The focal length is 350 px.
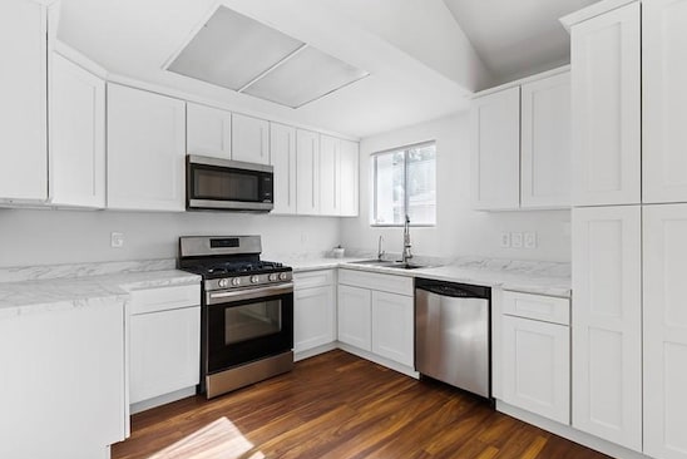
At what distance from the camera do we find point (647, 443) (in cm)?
178

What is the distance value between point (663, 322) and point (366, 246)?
2766 millimetres

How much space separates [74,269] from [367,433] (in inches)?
93.2

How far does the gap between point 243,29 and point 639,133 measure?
2.18m

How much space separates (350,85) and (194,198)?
1.53 metres

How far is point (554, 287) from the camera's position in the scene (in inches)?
84.4

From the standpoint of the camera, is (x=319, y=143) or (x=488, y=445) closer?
(x=488, y=445)

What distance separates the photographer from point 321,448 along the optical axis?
2.00 meters

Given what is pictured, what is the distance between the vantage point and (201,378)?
2603 millimetres

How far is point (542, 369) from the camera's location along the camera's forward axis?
7.08ft

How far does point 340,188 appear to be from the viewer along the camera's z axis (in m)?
4.06

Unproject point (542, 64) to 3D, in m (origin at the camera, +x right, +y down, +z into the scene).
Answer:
(1.59, -1.32, 2.81)

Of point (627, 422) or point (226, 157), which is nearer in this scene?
point (627, 422)

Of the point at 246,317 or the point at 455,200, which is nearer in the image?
the point at 246,317

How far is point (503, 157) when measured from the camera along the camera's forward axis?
266 cm

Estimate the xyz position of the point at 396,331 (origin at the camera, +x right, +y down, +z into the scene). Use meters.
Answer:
(0.46, 0.88, 3.01)

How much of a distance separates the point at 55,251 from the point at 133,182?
28.7 inches

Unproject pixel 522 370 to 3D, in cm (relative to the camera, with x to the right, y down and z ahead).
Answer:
(114, 90, 225)

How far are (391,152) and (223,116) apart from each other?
1853 mm

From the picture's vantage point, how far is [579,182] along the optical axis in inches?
78.9

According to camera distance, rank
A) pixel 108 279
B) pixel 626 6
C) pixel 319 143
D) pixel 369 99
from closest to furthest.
pixel 626 6 → pixel 108 279 → pixel 369 99 → pixel 319 143

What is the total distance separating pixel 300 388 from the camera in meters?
2.75

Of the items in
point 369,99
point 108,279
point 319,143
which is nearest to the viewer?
point 108,279
